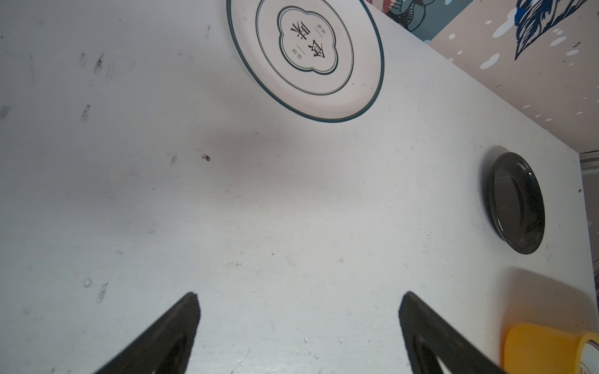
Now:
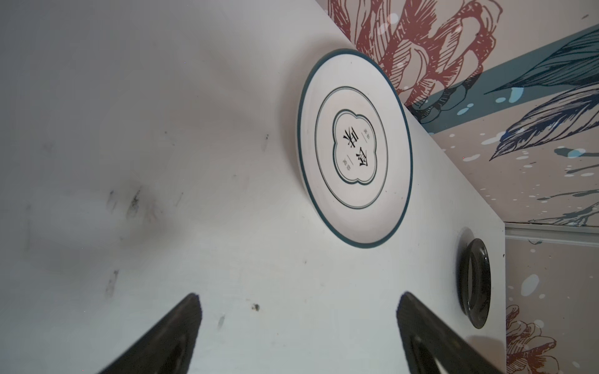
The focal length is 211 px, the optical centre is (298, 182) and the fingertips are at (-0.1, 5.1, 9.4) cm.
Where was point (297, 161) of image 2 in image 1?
[233, 43]
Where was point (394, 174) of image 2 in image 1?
[361, 68]
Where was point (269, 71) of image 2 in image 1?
out of view
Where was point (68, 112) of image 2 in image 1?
out of view
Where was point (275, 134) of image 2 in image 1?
[217, 26]
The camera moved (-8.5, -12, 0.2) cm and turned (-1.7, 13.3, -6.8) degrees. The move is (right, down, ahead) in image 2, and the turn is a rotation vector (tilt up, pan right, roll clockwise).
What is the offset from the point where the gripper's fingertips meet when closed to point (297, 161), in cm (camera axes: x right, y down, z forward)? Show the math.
In image 1: (233, 43)
Lens distortion: small
Corrected for the turn = (233, 43) rotated by (1.7, -13.3, 6.8) degrees = (192, 9)
Disparity in y = 9 − 161 = -152 px
Pixels from centre = 9 − 182 = -173 px
Depth = (focal length × move down − pixels from centre × move ahead) / disparity = (211 × (-12) − (-173) × 0.2) / (-152) = (-2532 − (-34.6)) / (-152) = -2497.4 / (-152) = 16.4 cm
Right of the camera ≈ 0.0 cm
Down from the camera ≈ -1.5 cm
Offset = (right, down, depth) − fingertips = (0.0, -1.5, 16.4) − (-0.1, 5.1, 9.4) = (0.1, -6.6, 7.0) cm
Between the fingers? no
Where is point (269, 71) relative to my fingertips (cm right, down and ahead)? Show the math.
In image 1: out of view, so can't triangulate
Depth ≈ 16.6 cm
Right of the camera ≈ -2.3 cm
Down from the camera ≈ -8.2 cm
Offset = (right, down, depth) − fingertips = (-2.3, -8.2, 16.6) − (-0.1, 5.1, 9.4) = (-2.2, -13.3, 7.2) cm
Between the fingers? no
